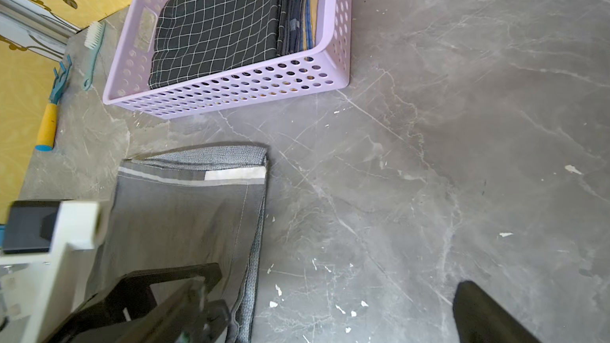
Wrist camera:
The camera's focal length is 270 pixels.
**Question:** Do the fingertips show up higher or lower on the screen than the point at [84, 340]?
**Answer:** higher

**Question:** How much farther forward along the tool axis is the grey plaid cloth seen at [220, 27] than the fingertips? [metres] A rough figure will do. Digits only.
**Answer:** 0.31

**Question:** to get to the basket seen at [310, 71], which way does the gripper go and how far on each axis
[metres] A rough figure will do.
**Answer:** left: 0.01, up: 0.03, forward: 0.21

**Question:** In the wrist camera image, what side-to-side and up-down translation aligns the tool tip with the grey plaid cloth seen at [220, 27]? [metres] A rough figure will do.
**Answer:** left: 0.13, up: 0.06

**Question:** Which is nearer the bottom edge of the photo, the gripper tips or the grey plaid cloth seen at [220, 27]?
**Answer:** the gripper tips

